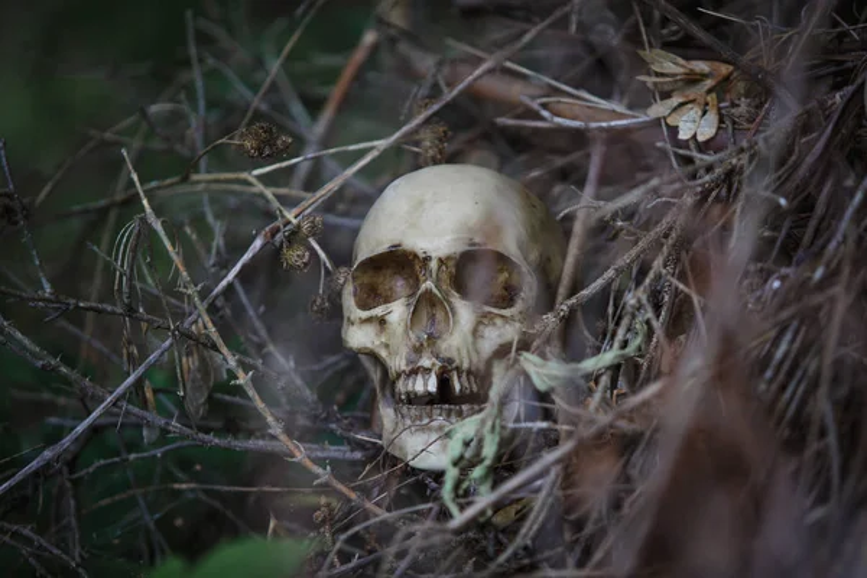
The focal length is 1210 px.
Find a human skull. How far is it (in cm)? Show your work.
Pixel: (447, 298)
Edge pixels: (406, 460), (479, 168)
Size in pixels = √((479 - 406)² + (460 - 168)²) = 301 px
Real size ≈ 21.0 cm
Distance = focal length · real size / size in pixels = 1210 · 21.0 / 301 = 84.4 cm
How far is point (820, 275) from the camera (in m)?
0.687
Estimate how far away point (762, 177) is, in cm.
77.7
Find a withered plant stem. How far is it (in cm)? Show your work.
Pixel: (236, 364)
Edge pixels: (123, 151), (374, 515)
Size in pixels = √((374 - 123)² + (515 - 151)²) = 442 px
Real size ≈ 27.8 cm
Distance = focal length · real size / size in pixels = 1210 · 27.8 / 442 = 76.1 cm
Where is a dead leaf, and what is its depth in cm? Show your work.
Pixel: (687, 93)
Edge pixels: (655, 48), (713, 136)
Size in pixels = √((713 - 655)² + (136 - 48)²) = 105 px
Real size ≈ 7.6 cm
Distance = focal length · real size / size in pixels = 1210 · 7.6 / 105 = 87.6 cm
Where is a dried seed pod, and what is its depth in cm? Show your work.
Pixel: (263, 140)
Edge pixels: (237, 139), (291, 143)
Size in pixels = √((291 - 237)² + (143 - 139)²) = 54 px
Real size ≈ 3.7 cm
Distance = focal length · real size / size in pixels = 1210 · 3.7 / 54 = 82.9 cm
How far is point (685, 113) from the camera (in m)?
0.870
